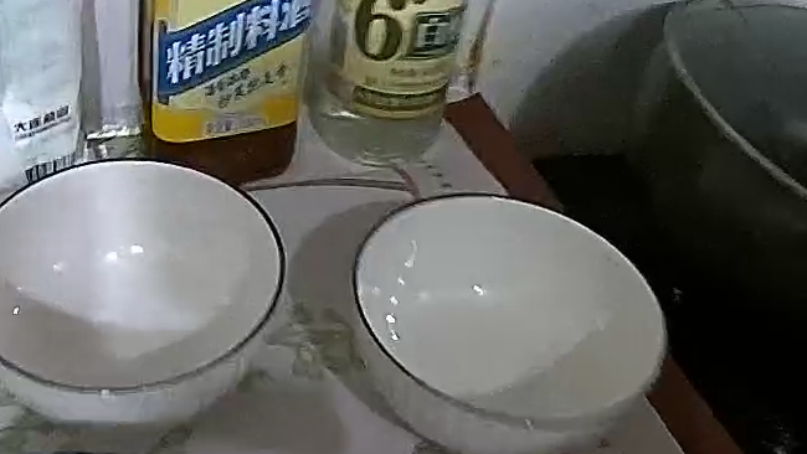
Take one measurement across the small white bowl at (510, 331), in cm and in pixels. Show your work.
Actual size ≈ 11.9 cm
Edges: (356, 328), (664, 328)
Size in the image = 664 − 356 = 308 px
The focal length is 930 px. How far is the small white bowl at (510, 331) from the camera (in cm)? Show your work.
Distance = focal length × actual size ÷ size in the image = 930 × 11.9 ÷ 308 = 35.9 cm
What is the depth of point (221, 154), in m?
0.415
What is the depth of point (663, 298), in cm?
45.7
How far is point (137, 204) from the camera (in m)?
0.347
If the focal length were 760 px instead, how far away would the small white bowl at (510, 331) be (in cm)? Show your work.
Distance = focal length × actual size ÷ size in the image = 760 × 11.9 ÷ 308 = 29.4 cm
